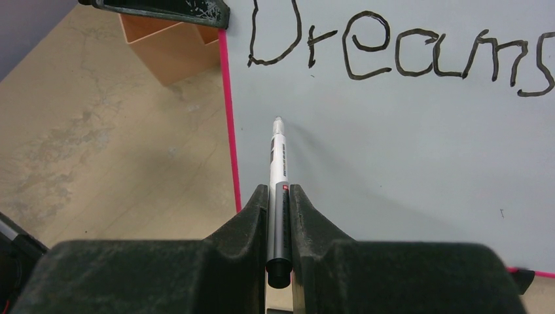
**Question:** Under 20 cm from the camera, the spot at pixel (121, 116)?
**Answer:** No.

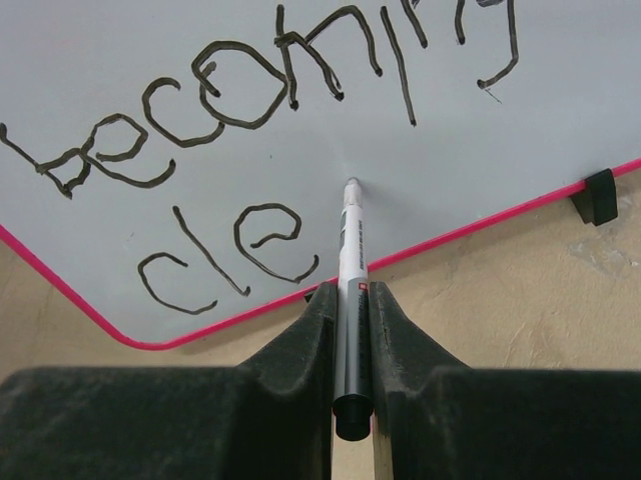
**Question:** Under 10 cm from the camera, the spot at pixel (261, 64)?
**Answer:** No.

